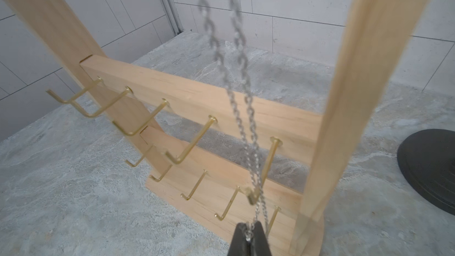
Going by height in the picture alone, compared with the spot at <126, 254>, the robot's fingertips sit higher.
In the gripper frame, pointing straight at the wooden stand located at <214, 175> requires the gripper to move down.
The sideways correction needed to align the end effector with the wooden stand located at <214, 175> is 3.5 cm to the left.
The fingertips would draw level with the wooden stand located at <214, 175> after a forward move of 8.6 cm.
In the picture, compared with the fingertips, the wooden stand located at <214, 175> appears higher.
